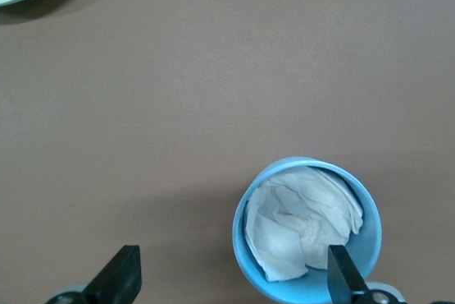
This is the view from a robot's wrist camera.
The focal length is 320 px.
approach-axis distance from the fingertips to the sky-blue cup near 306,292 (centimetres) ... 1.3
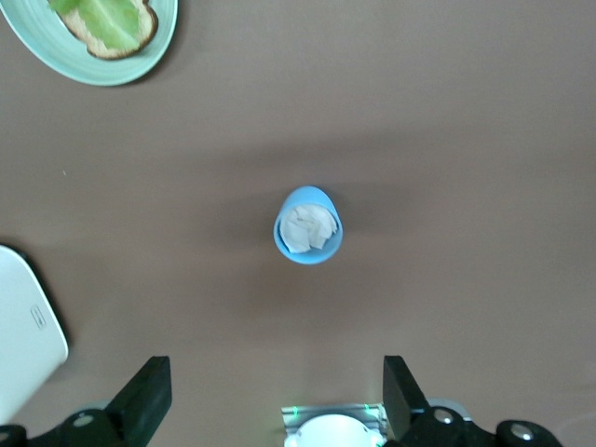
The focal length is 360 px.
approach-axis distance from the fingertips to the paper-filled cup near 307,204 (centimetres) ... 27.4
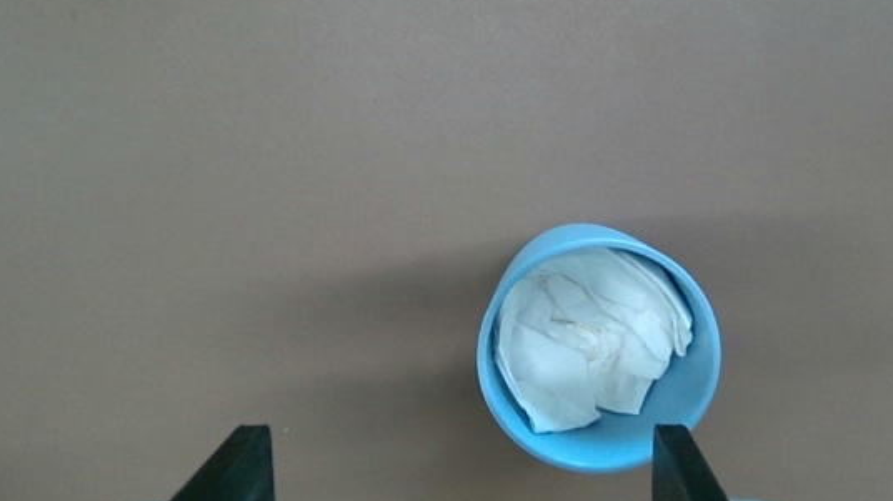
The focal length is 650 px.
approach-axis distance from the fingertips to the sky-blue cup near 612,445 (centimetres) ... 5.9
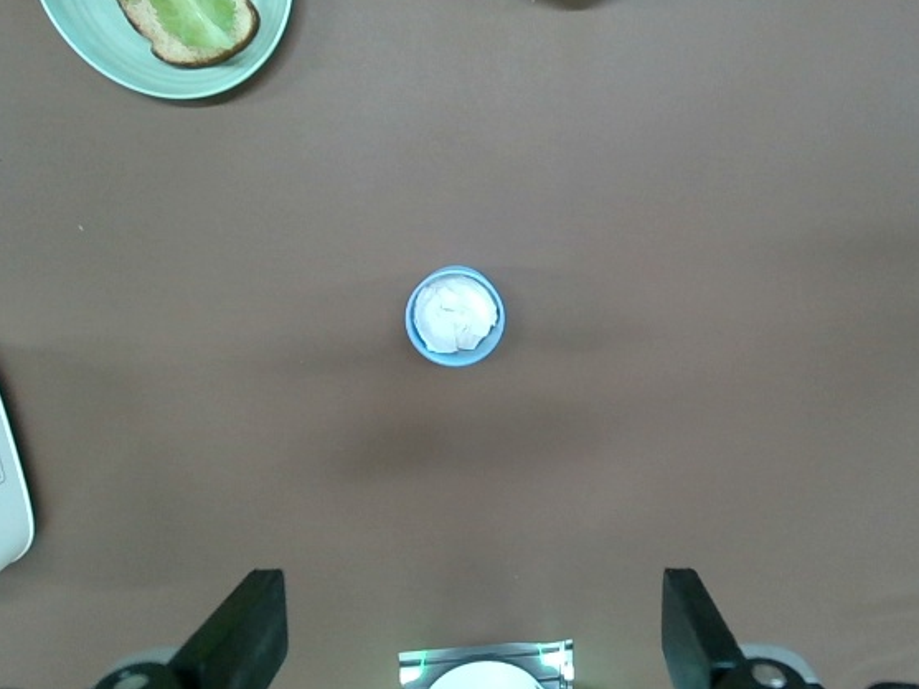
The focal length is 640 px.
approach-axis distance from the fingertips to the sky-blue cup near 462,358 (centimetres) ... 37.4
